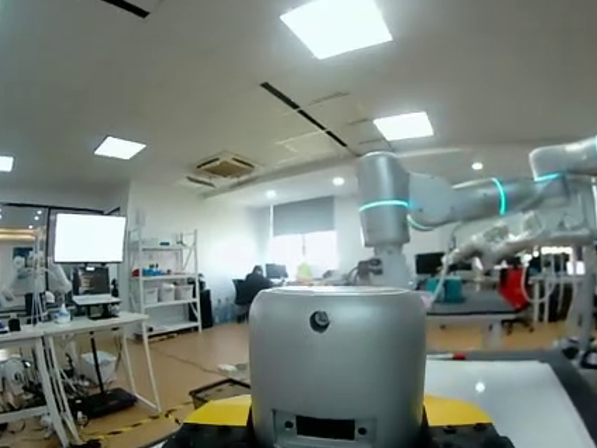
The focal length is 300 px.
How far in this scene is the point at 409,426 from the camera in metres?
0.07

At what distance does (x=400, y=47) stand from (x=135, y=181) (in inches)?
175.80

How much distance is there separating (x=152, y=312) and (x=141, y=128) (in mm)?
2908

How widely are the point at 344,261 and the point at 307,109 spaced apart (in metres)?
3.04

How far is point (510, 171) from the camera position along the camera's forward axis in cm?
388.3

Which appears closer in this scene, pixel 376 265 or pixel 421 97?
pixel 376 265

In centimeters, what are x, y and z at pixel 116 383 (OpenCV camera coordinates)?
(-182.8, 140.5, 216.8)

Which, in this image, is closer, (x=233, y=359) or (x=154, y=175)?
(x=233, y=359)

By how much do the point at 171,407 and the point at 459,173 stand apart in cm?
493.9

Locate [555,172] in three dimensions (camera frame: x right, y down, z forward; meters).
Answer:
(0.615, -0.158, 0.525)

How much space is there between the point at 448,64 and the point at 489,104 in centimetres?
85.4

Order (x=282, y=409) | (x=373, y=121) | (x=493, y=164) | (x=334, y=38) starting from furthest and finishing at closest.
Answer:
(x=493, y=164)
(x=373, y=121)
(x=334, y=38)
(x=282, y=409)

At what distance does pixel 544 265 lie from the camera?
3.69m

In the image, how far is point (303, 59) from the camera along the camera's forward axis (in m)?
2.18

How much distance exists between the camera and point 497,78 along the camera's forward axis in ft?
6.61

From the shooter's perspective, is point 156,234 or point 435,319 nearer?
point 435,319

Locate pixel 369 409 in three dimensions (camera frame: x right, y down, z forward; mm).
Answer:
(17, 48, 65)

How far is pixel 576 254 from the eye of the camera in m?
1.46

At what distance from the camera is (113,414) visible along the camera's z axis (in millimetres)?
1582

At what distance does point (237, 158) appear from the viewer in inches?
165.77

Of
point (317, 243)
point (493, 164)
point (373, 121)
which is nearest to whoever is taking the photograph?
point (373, 121)

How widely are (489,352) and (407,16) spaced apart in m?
2.05

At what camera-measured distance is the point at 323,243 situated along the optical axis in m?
5.48
